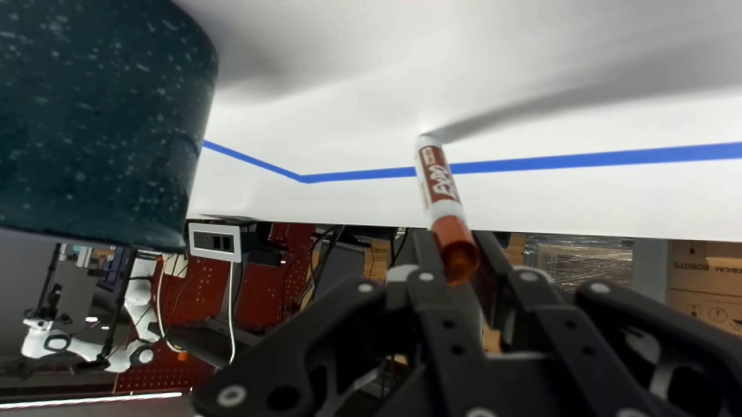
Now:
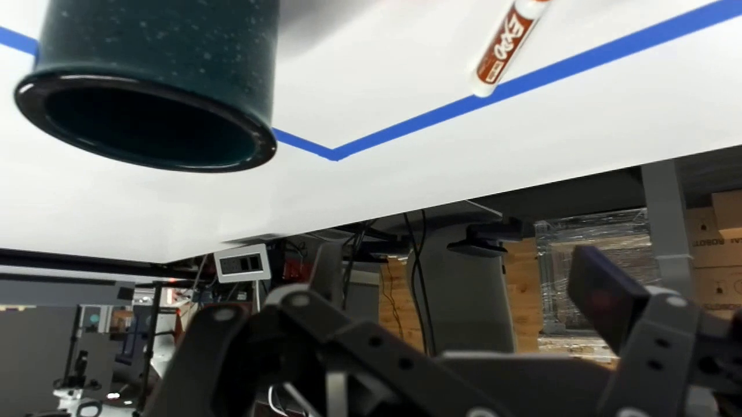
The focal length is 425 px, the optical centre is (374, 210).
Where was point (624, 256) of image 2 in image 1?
[608, 269]
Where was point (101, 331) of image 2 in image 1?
[79, 265]
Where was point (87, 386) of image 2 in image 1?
[58, 318]
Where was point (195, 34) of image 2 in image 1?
[66, 150]
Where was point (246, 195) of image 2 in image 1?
[216, 189]
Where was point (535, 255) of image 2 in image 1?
[522, 251]
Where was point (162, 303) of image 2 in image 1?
hidden
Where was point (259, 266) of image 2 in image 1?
[231, 248]
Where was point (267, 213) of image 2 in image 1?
[241, 203]
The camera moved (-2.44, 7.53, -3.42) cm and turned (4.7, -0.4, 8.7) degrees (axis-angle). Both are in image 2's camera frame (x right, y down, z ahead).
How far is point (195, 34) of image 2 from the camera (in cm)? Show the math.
Same point in image 1: (66, 150)
Lens distortion: small
Without the rotation = (66, 150) rotated by (-4.7, 0.4, -8.7) degrees = (69, 232)
Shift in y = 232 − 34 = 198 px
Pixels from centre = 232 − 210 = 22 px
Depth = (focal length × move down − pixels from centre × move ahead) ÷ shift = (425 × 7.53 − 22 × (-3.42)) ÷ 198 = (3200.25 − (-75.24)) ÷ 198 = 3275.49 ÷ 198 = 16.5 cm
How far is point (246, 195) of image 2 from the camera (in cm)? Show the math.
Same point in image 1: (216, 189)
Lens distortion: small
Without the rotation = (216, 189) rotated by (-4.7, 0.4, -8.7) degrees = (220, 248)
Shift in y = 248 − 195 = 53 px
Pixels from centre = 248 − 210 = 38 px
Depth = (focal length × move down − pixels from centre × move ahead) ÷ shift = (425 × 7.53 − 38 × (-3.42)) ÷ 53 = (3200.25 − (-129.96)) ÷ 53 = 3330.21 ÷ 53 = 62.8 cm
